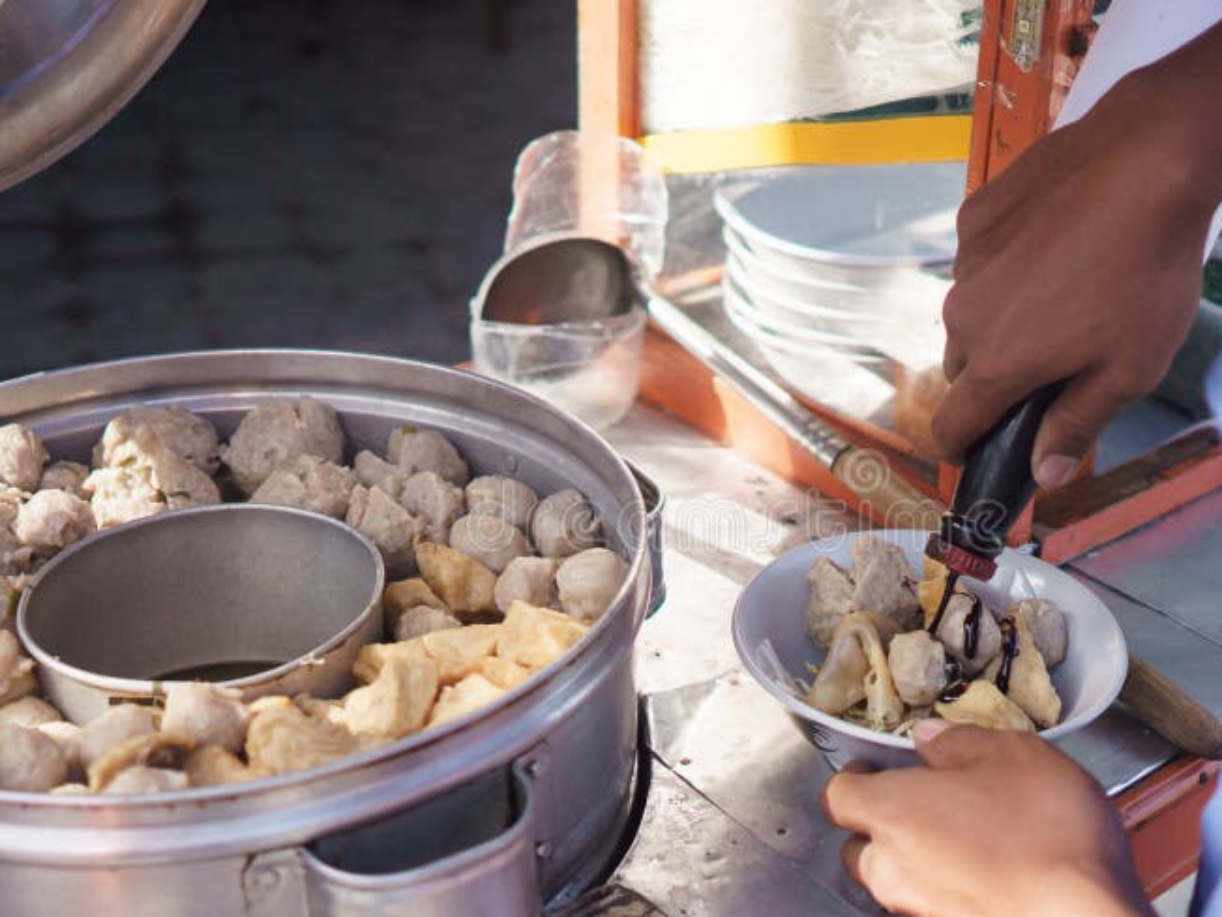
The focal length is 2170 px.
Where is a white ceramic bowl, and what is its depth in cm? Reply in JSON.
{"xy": [849, 741], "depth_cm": 79.7}
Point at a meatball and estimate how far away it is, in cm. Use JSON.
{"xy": [163, 454], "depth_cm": 87.2}
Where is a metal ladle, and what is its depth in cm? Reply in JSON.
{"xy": [623, 285], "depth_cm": 111.8}
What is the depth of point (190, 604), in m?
0.858
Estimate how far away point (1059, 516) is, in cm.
100.9
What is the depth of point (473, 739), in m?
0.720
